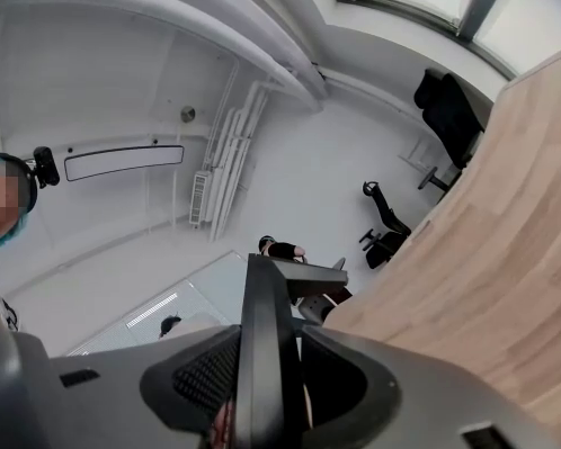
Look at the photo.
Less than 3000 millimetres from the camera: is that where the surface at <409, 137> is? yes
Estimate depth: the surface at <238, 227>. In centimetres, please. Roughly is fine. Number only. 334
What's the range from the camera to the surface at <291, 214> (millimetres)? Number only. 2702
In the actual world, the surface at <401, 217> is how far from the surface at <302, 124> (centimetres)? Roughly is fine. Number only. 182
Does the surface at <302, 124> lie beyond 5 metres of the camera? no
